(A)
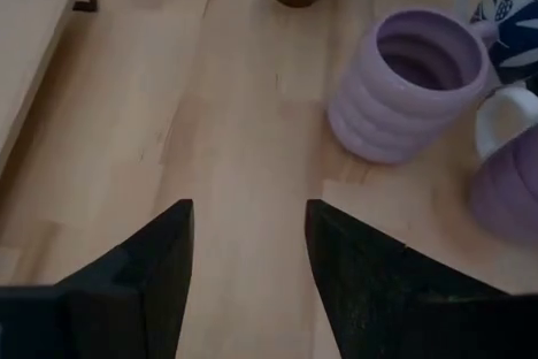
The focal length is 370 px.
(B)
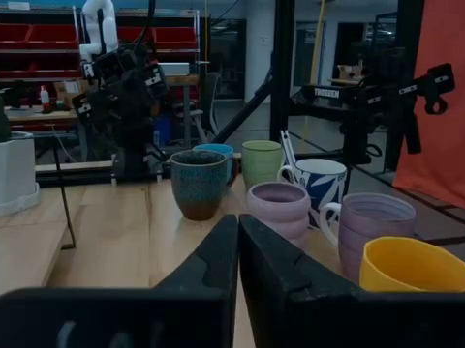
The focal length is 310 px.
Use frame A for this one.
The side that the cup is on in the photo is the right.
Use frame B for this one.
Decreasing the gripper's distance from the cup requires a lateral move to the right.
